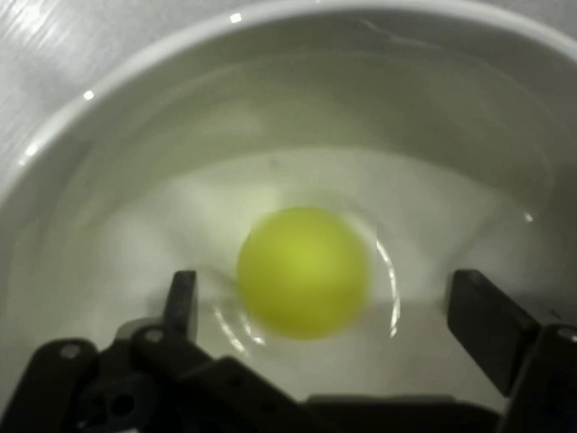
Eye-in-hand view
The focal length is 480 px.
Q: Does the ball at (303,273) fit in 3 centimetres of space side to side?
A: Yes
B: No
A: B: No
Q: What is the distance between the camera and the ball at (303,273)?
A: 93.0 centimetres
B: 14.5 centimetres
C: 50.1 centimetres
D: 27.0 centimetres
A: B: 14.5 centimetres
